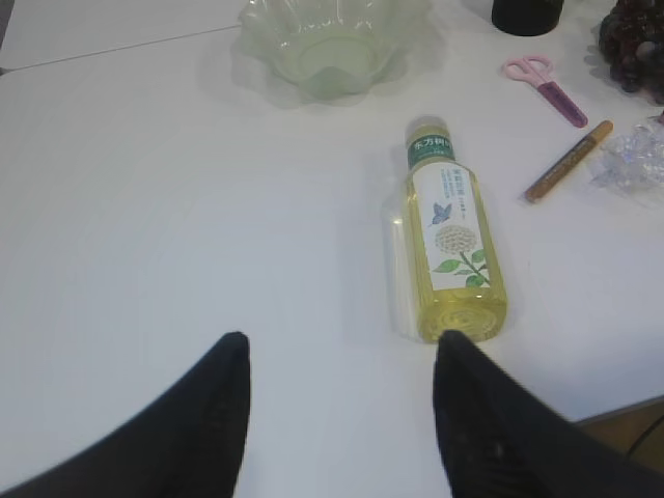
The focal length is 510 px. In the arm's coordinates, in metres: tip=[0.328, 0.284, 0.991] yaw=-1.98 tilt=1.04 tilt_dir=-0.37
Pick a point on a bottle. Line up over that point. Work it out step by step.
Bottle: pixel (454, 272)
Spot straight below the gripper: below the image
Offset right in the image ≈ 0.068 m
Offset up in the image ≈ 0.142 m
Image right, in the arm's axes = (cos(yaw), sin(yaw)) = (cos(-1.98), sin(-1.98)) = (-0.398, -0.917)
Image up, in the arm's axes = (-sin(yaw), cos(yaw)) = (0.917, -0.398)
Move = offset right · image right + offset up · image up = 0.068 · (-0.398, -0.917) + 0.142 · (0.917, -0.398) = (0.103, -0.119) m
New position = tip + move = (0.328, 0.284) + (0.103, -0.119) = (0.431, 0.165) m
Length of the move = √(0.103² + (-0.119)²) = 0.157 m
Lined up before moving (within 0.02 m)? 0.157 ≥ 0.02, so no
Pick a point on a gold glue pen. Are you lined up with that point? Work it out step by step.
Gold glue pen: pixel (588, 142)
Spot straight below the gripper: below the image
Offset right in the image ≈ 0.220 m
Offset up in the image ≈ 0.315 m
Image right, in the arm's axes = (cos(yaw), sin(yaw)) = (cos(-1.98), sin(-1.98)) = (-0.398, -0.917)
Image up, in the arm's axes = (-sin(yaw), cos(yaw)) = (0.917, -0.398)
Move = offset right · image right + offset up · image up = 0.220 · (-0.398, -0.917) + 0.315 · (0.917, -0.398) = (0.201, -0.327) m
New position = tip + move = (0.328, 0.284) + (0.201, -0.327) = (0.529, -0.043) m
Length of the move = √(0.201² + (-0.327)²) = 0.384 m
Lined up (within 0.02 m)? 0.384 ≥ 0.02, so no
